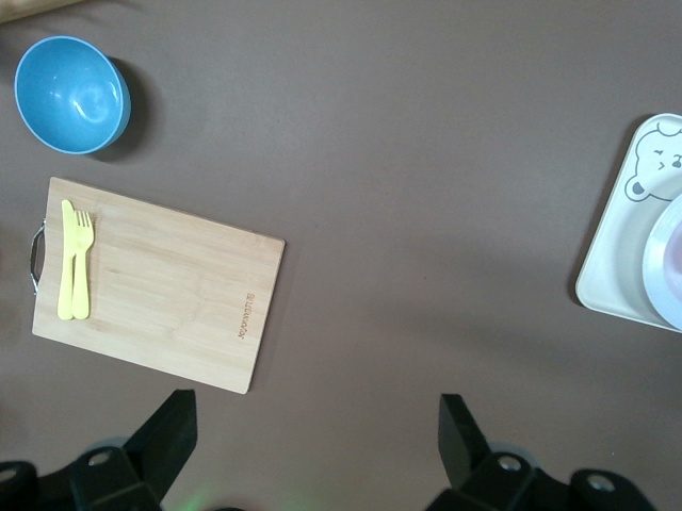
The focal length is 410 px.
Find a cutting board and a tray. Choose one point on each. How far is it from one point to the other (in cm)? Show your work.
Cutting board: at (181, 282), depth ≈ 57.7 cm
Tray: at (610, 286), depth ≈ 56.1 cm
Difference across the image ≈ 59.2 cm
Depth difference = 57.7 − 56.1 = 1.6 cm
Straight-line distance = √(difference across the image² + depth difference²) = √(59.2² + 1.6²) = 59.2 cm
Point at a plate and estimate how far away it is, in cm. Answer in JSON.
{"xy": [662, 263], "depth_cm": 55.0}
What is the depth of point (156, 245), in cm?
56.8
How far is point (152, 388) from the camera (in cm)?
62.2
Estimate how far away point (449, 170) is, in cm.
54.6
